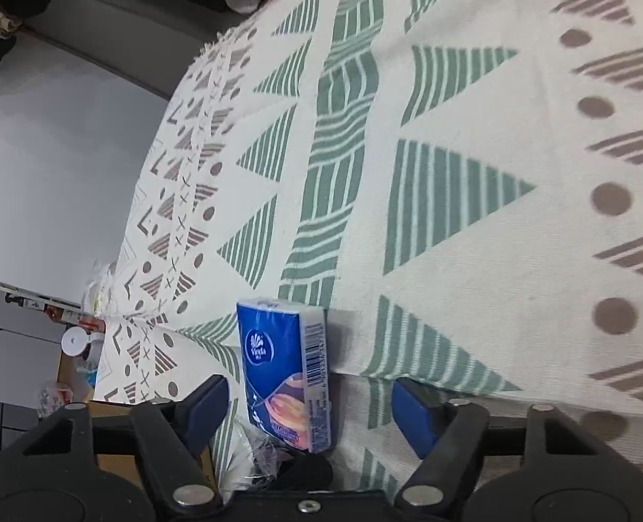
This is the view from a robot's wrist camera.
From where this photo was taken, how far away is the point at <522, 366> (mm)? Answer: 126
Relative to the camera, is the point at <323, 382> farther off than the point at <145, 133>? Answer: no
What distance separates the tissue pack near <285, 373> from the camera (mm)? Answer: 167
Depth check: which is nearer the camera, the point at <336, 354> or the point at <21, 251>? Answer: point at <336, 354>
